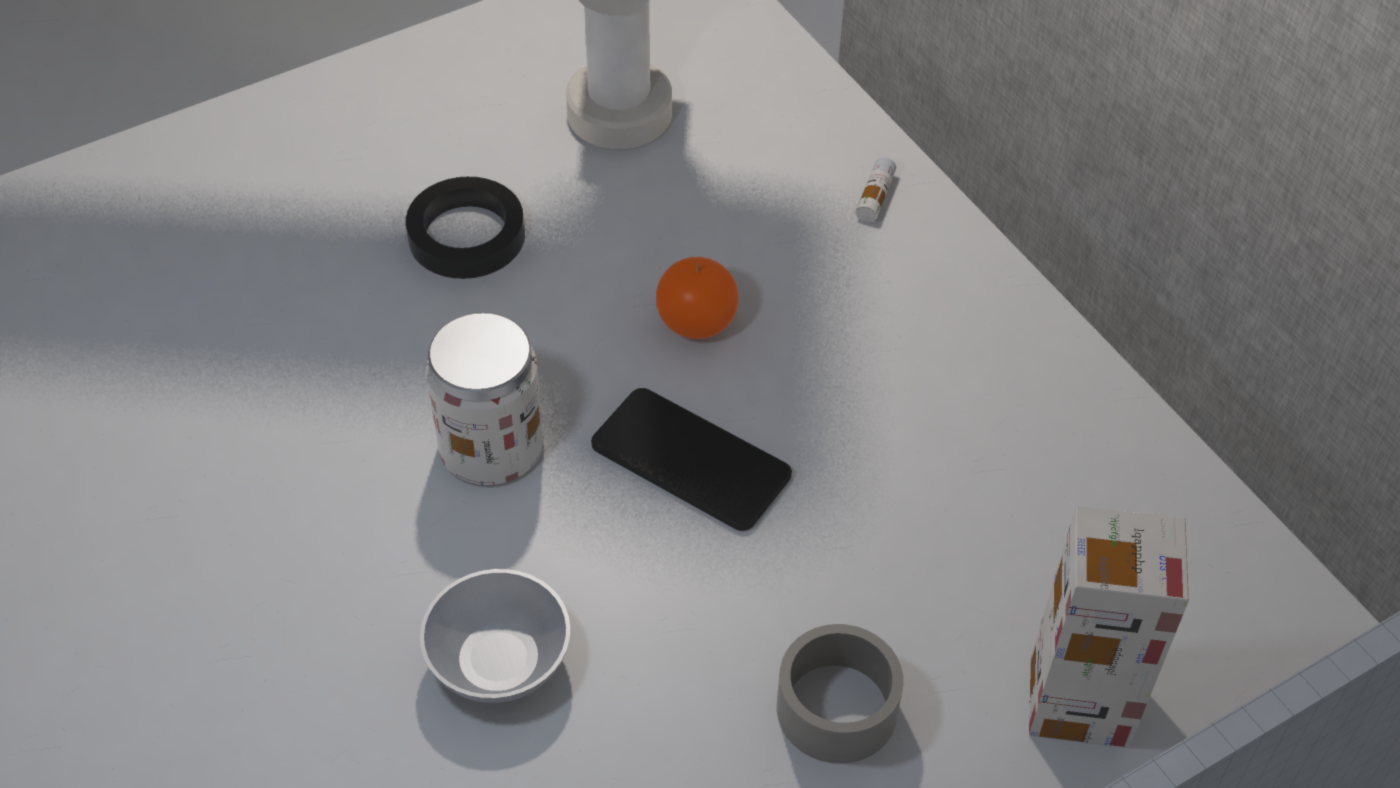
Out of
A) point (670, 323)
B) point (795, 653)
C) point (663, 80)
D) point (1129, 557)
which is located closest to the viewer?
point (1129, 557)

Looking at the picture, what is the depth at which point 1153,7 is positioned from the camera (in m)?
1.740

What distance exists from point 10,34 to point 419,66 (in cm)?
138.8

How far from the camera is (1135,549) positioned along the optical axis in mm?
1252

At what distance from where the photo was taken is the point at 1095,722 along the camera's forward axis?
53.74 inches

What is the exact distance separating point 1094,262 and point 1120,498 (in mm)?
528

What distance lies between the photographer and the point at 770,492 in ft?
4.994

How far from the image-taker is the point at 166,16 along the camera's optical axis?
2.983m

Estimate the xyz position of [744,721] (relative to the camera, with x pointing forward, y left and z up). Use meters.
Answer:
(1.398, -0.034, -0.248)

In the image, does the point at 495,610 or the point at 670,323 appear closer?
the point at 495,610

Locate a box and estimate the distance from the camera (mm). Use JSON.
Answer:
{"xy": [1107, 625], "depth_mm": 1263}

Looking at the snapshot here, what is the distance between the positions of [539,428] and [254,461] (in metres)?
0.244

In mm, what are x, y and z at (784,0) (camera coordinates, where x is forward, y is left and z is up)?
(3029, -139, 647)

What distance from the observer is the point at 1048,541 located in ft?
4.937

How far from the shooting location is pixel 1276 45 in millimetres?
1614

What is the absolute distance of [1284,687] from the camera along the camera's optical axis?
105.2 cm

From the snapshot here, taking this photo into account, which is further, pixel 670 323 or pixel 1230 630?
pixel 670 323

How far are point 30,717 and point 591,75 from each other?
2.528 feet
